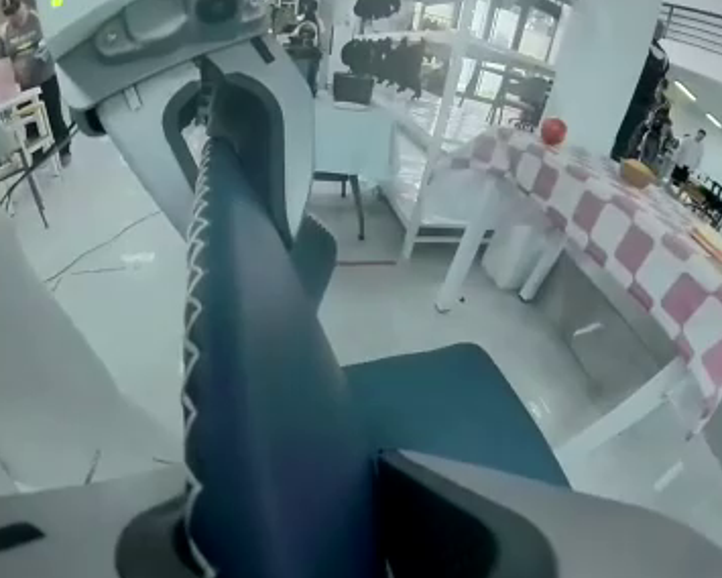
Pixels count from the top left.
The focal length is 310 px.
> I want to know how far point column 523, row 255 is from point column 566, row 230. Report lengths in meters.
The distance is about 0.765m.
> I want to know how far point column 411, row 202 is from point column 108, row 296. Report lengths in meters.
The distance is about 1.574m.
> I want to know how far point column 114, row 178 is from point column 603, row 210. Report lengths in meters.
The distance is about 2.768m.
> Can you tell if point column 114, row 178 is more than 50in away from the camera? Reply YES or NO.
YES
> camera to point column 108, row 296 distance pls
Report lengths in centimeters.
That's 109.0cm.
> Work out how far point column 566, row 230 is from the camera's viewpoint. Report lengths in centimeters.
I'd say 65.2cm.
